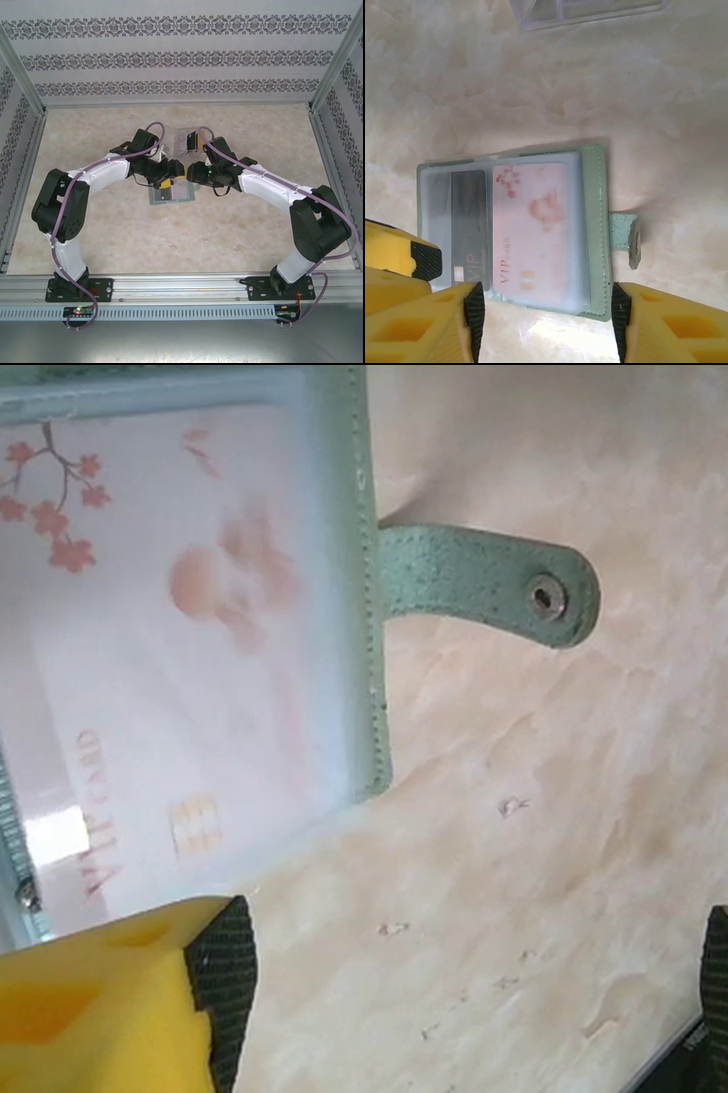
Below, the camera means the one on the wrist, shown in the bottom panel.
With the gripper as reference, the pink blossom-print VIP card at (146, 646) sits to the left.
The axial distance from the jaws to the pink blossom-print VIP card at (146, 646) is 5.3 cm.
